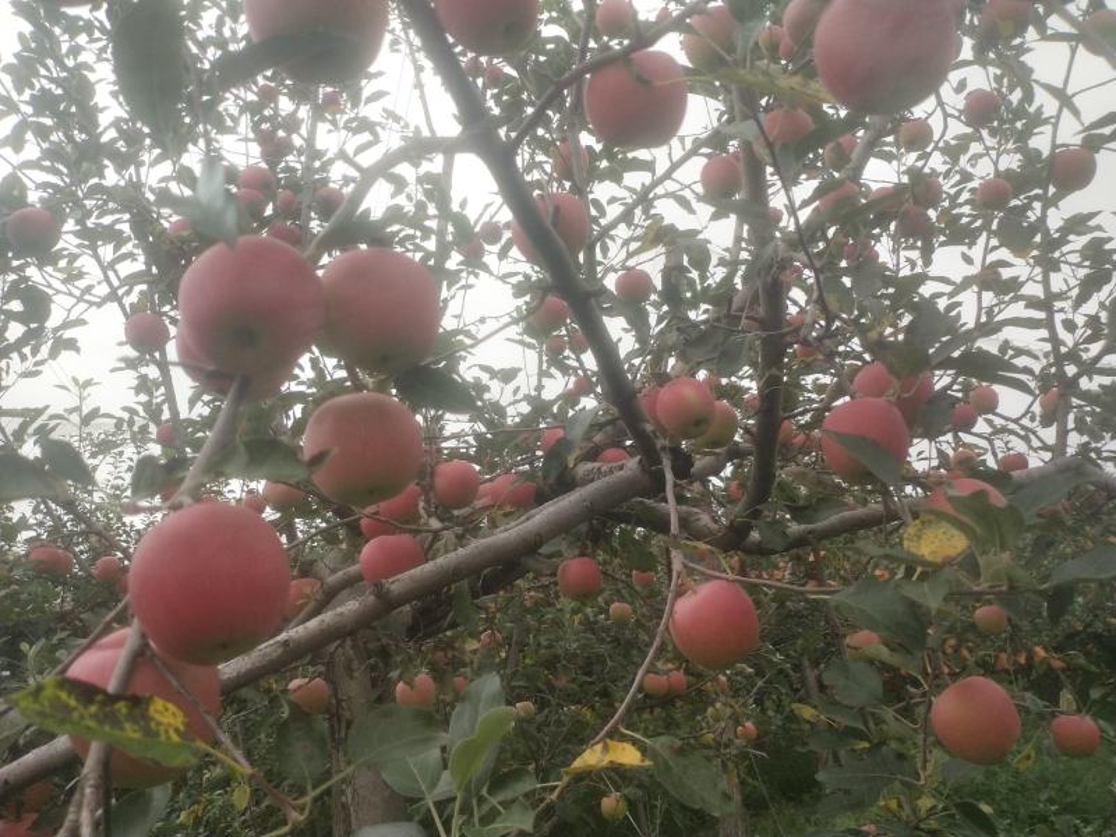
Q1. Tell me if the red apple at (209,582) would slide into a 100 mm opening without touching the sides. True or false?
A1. true

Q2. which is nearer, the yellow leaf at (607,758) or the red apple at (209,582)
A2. the red apple

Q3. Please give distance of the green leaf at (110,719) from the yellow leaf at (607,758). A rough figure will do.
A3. 344 mm

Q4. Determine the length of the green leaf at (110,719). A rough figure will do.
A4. 86 mm

